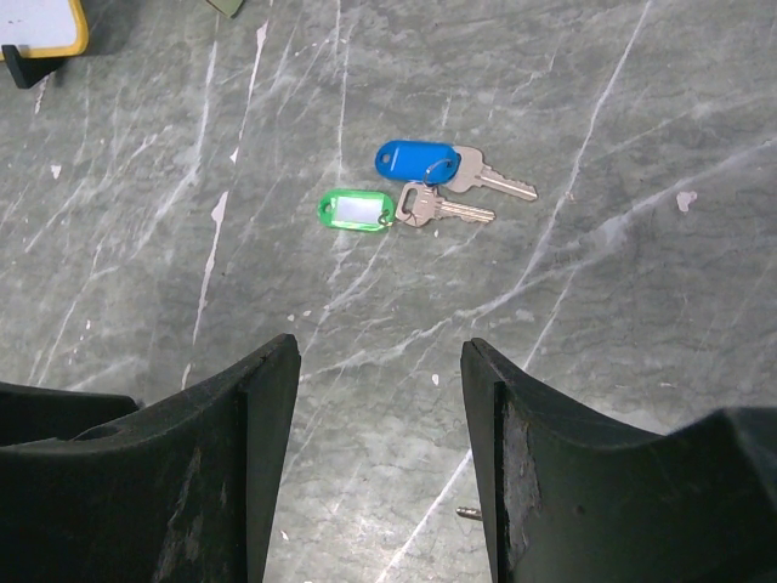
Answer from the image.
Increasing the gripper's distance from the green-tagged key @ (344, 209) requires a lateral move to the right.
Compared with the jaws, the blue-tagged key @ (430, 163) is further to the right in the image.
